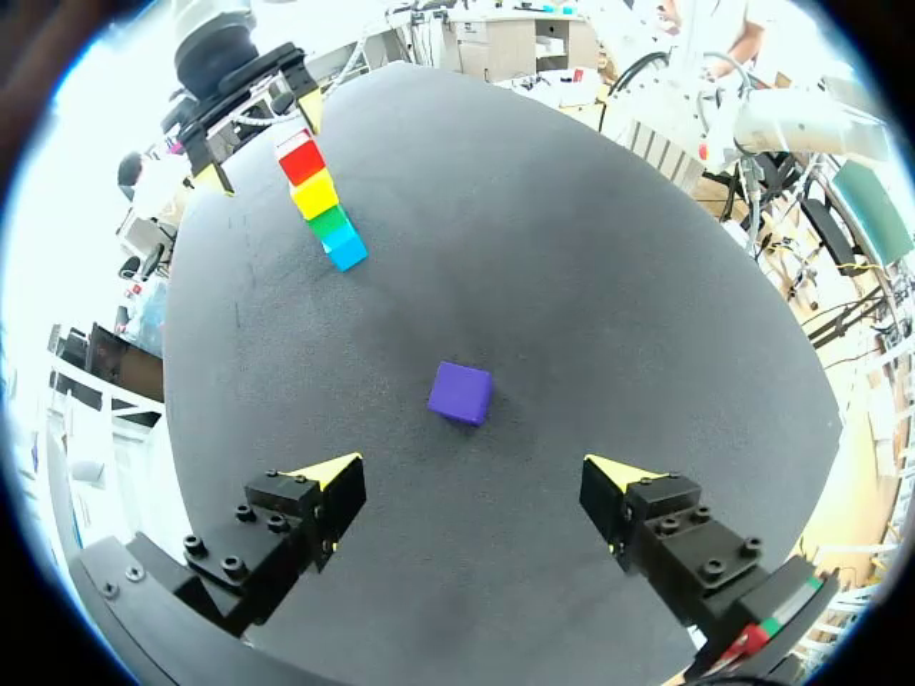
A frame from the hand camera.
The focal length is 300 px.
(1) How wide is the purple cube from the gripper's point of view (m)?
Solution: Approx. 0.035 m
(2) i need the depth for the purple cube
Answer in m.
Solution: Approx. 0.173 m
